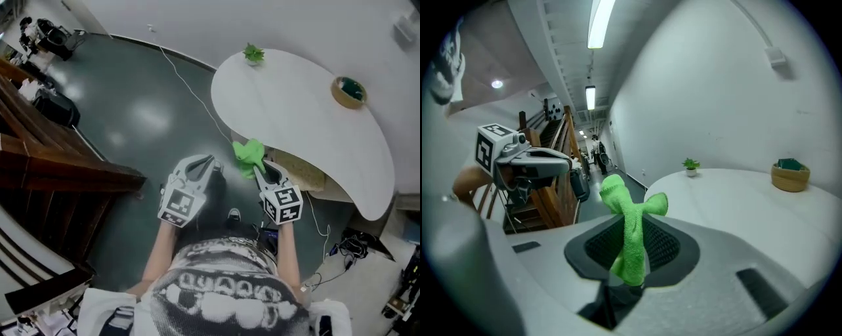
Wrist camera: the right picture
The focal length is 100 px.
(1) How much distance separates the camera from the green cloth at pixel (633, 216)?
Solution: about 0.10m
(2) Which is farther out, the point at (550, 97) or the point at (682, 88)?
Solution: the point at (550, 97)
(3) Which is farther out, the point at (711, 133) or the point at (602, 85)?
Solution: the point at (602, 85)
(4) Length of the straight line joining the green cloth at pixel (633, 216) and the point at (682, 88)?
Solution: about 0.96m
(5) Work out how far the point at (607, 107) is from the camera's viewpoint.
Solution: about 3.22m
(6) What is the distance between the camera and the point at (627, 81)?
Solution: about 1.45m
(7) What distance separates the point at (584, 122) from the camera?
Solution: about 4.02m
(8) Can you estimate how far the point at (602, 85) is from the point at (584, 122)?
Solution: about 2.31m
